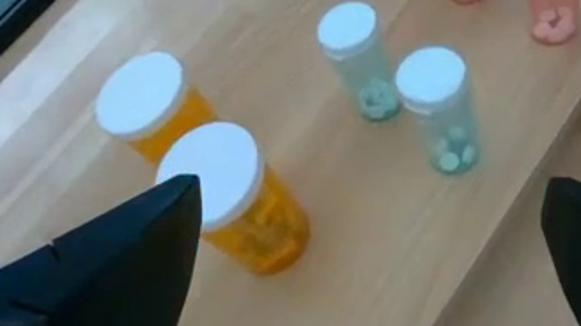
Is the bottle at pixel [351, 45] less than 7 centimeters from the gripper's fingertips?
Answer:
No.
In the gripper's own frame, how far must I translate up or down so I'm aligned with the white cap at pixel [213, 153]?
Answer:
3.7 centimeters down.
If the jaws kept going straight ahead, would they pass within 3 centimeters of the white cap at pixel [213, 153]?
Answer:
No.
